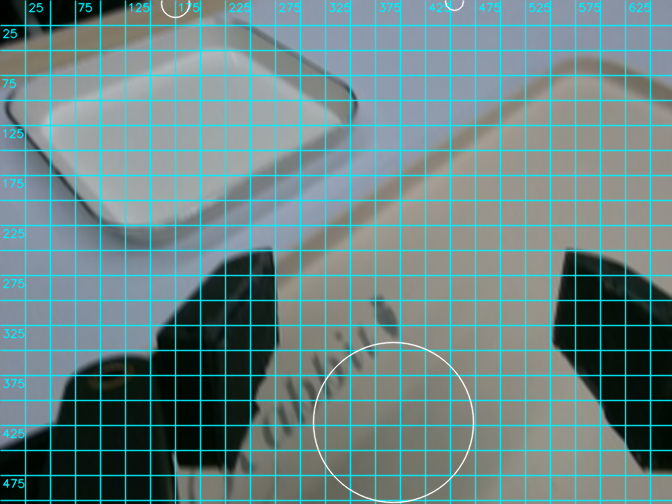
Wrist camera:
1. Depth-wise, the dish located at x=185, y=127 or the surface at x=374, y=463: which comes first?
the surface at x=374, y=463
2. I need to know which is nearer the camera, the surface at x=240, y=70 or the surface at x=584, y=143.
the surface at x=584, y=143
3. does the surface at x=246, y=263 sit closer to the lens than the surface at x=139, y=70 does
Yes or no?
yes
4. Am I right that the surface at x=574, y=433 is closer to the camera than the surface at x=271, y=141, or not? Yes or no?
yes
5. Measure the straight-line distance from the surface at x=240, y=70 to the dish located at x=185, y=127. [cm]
about 6.7 cm
